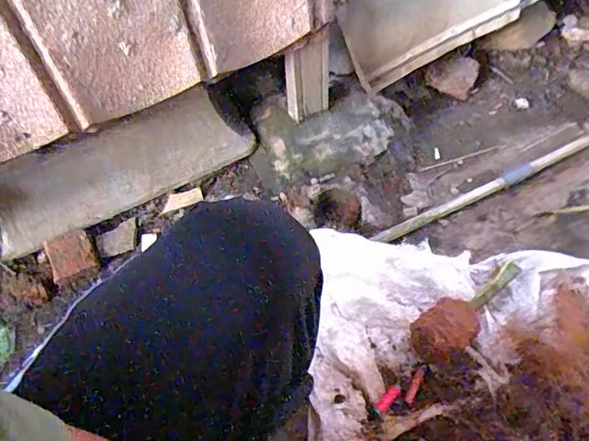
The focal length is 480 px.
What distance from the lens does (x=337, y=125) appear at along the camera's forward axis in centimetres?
91.9

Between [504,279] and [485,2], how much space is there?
543 millimetres

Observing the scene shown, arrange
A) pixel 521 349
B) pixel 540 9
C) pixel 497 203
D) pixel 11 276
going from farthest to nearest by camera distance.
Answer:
pixel 540 9, pixel 497 203, pixel 11 276, pixel 521 349

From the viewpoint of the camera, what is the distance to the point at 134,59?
62.5cm

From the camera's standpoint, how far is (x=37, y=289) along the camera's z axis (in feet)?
2.74

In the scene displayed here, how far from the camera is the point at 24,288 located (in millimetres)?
829

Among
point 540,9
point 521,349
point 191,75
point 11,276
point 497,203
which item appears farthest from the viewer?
point 540,9

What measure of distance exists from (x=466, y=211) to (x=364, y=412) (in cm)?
42.3

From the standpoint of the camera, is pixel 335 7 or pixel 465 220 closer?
pixel 335 7

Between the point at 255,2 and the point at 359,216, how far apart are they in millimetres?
400

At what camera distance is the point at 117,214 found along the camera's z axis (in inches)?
35.03

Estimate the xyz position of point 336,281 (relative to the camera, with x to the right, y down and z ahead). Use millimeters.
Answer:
(70, 101, 802)

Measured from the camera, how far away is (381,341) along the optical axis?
31.00 inches

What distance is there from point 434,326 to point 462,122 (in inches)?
20.02

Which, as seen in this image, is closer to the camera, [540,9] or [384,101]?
[384,101]

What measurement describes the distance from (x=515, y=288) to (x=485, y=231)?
126 mm

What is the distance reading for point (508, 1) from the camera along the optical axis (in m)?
0.96

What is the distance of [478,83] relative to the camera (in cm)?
111.5

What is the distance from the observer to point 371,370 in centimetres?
75.6

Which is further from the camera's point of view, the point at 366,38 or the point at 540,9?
the point at 540,9

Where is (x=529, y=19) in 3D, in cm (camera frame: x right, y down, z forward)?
(54.2, -46.5, 111.6)

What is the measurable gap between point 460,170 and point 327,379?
0.50m

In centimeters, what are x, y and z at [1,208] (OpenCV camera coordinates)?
(-49.9, -2.0, 81.0)
